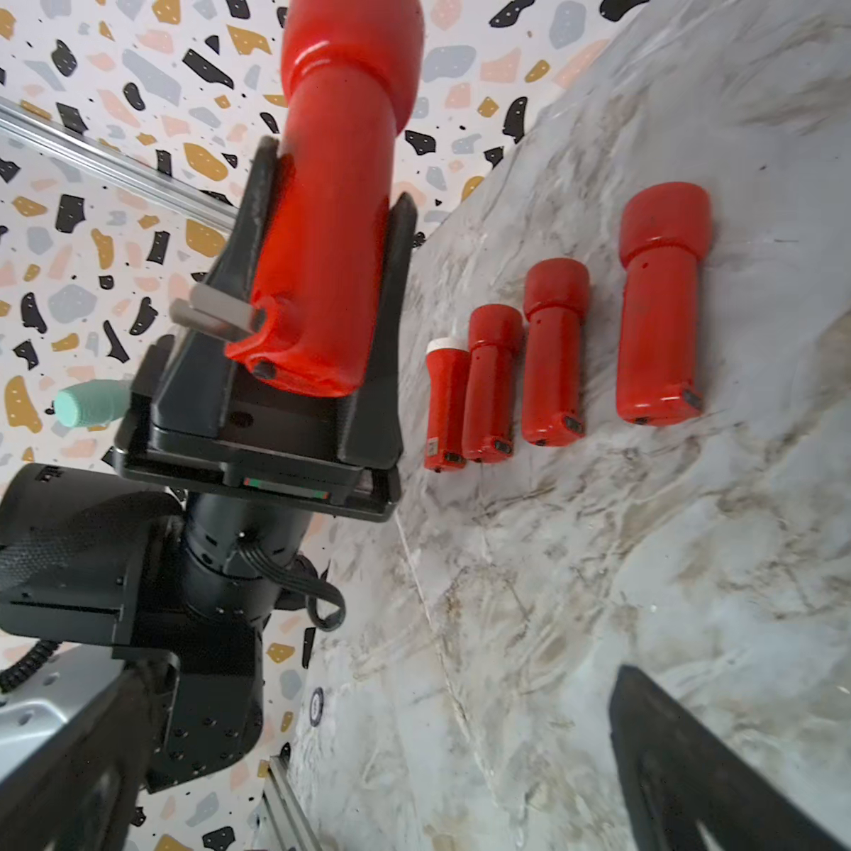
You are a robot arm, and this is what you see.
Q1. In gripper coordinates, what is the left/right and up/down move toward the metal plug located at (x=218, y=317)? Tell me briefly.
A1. It's 1.5 inches left and 2.3 inches up.

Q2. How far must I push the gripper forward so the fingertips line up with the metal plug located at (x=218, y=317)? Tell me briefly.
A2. Roughly 1.9 inches ahead of the tips.

